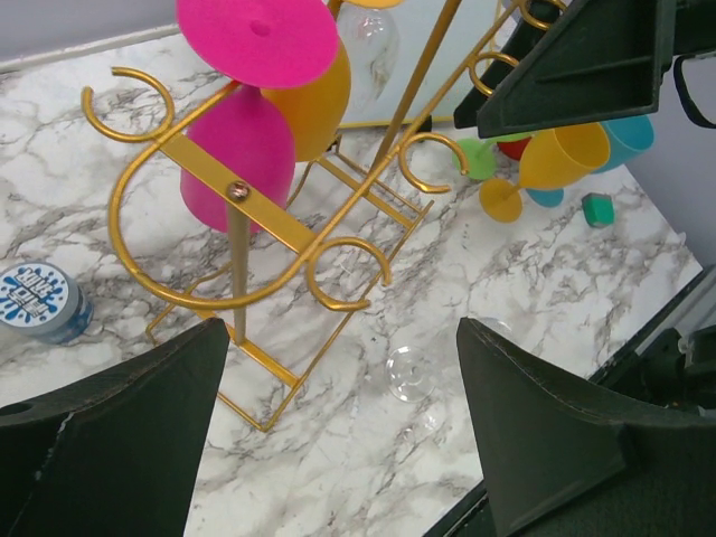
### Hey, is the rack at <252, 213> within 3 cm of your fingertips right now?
no

